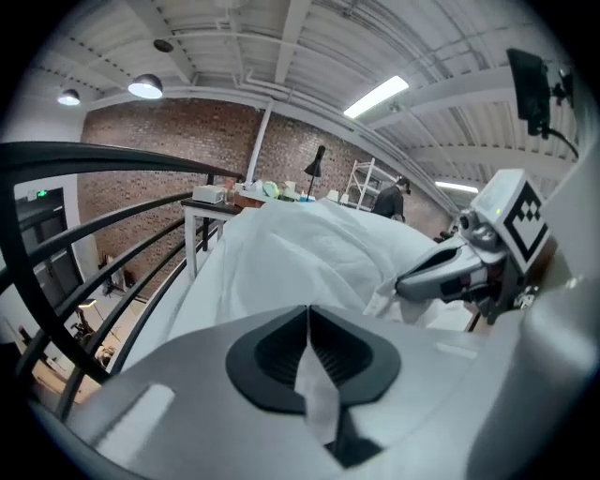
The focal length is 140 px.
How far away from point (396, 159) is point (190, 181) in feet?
16.24

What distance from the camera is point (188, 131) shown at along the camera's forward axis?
1935 millimetres

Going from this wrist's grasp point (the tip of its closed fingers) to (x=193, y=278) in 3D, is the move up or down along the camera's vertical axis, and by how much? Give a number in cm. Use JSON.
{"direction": "down", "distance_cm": 24.1}

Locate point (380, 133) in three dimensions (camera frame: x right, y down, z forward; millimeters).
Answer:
(1872, -2536, 2776)

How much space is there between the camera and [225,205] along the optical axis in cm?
77.3

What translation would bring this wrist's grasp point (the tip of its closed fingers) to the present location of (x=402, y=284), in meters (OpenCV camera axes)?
(0.110, 0.004, 0.035)

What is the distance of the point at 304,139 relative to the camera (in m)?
2.59

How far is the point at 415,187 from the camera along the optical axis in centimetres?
368.5

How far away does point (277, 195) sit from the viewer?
2.692ft

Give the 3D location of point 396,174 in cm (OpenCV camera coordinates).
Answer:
(258.8, -174.2, 338.6)

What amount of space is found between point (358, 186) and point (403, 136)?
1749mm

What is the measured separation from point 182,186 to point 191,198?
2.50 metres

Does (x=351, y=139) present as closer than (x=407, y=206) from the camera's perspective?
Yes

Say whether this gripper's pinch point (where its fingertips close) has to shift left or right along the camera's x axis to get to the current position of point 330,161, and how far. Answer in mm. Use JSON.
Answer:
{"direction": "right", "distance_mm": 580}

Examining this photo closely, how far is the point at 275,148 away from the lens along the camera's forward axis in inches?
99.23

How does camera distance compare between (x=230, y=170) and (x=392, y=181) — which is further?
(x=392, y=181)

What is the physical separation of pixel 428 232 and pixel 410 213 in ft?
5.75

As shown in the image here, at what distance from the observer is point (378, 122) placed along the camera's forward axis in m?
2.01

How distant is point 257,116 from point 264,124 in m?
0.31

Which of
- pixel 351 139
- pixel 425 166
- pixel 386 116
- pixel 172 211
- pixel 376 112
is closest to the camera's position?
pixel 386 116

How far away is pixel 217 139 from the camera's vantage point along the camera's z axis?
2174 millimetres

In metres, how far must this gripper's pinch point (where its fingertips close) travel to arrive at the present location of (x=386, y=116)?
2.99

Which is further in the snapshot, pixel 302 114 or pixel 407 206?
pixel 407 206

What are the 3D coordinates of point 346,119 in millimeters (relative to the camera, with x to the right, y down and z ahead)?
(842, -2319, 2266)

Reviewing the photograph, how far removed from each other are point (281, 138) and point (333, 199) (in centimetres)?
161.8

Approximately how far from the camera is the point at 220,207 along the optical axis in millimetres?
713

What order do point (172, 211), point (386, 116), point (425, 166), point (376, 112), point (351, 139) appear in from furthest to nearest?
point (425, 166), point (351, 139), point (172, 211), point (376, 112), point (386, 116)
